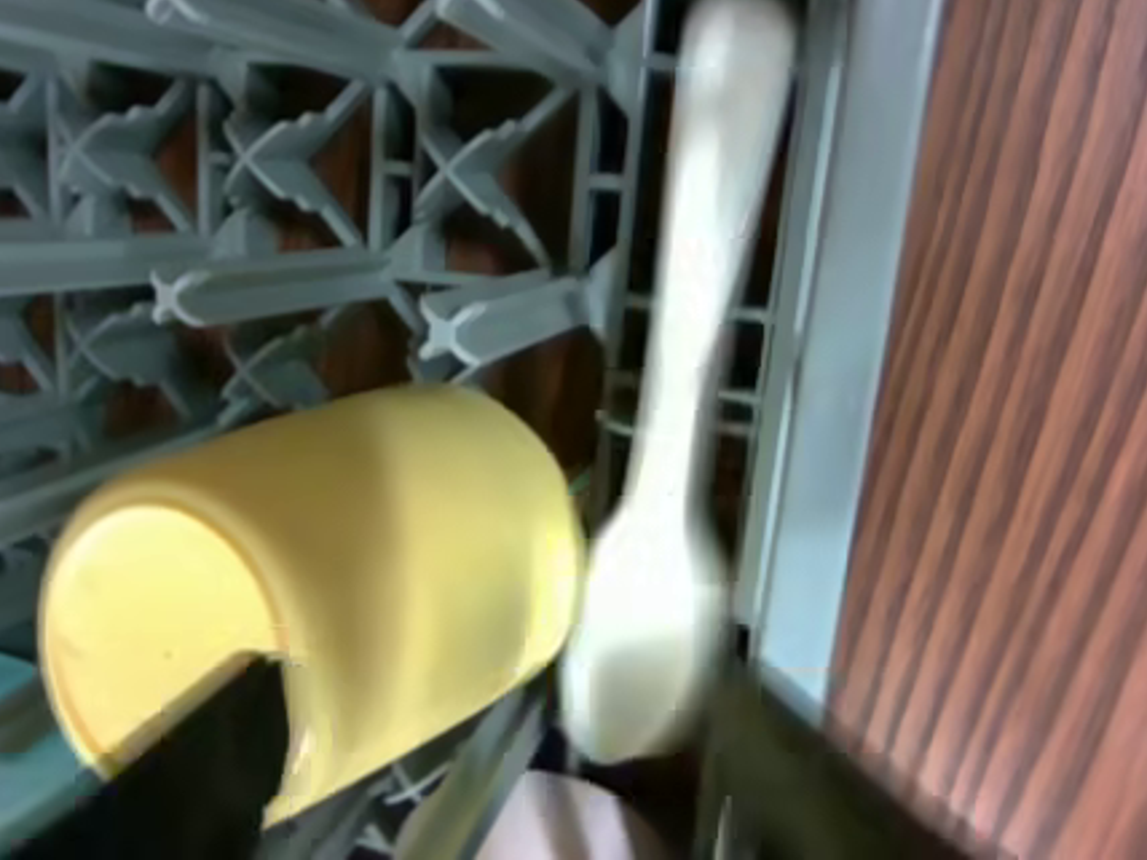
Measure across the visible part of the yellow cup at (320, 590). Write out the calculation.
Actual size ≈ 9.6 cm
Edge pixels: (61, 720), (559, 471)
Size in the image = √((559 − 61)² + (720 − 471)²) = 557 px
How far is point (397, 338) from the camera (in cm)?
24.2
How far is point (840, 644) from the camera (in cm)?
22.1
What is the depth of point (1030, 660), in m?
0.207
